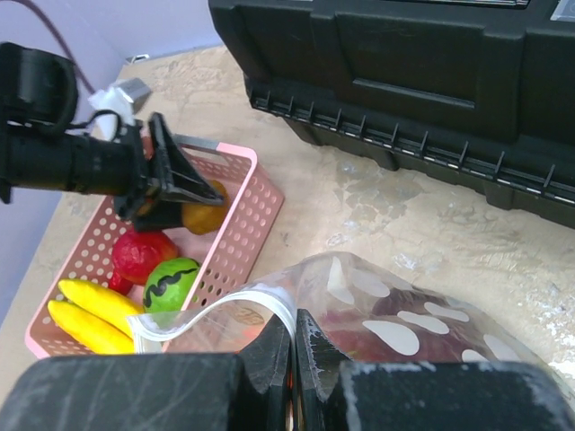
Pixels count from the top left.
Question: the spot at <473, 77> or the spot at <140, 67> nearer to camera
Answer: The spot at <473, 77> is closest.

Question: distance from the spot at <140, 67> to the spot at <25, 192>?
Answer: Best guess: 12.2 in.

Question: Range to the spot at <275, 99>?
Answer: I'd estimate 15.1 in.

Question: Is the spot at <529, 299> set back farther from the camera than the spot at <103, 166>? Yes or no?
Answer: No

Question: Would you say the spot at <25, 192> or the spot at <548, 336> is farther from the camera?
Answer: The spot at <25, 192> is further.

Question: I want to know how far the spot at <275, 99> is from the spot at <103, 166>.
Answer: Roughly 7.0 in in a straight line.

Question: Between the spot at <548, 336> and the spot at <529, 299>, how far is it?
Answer: approx 1.2 in

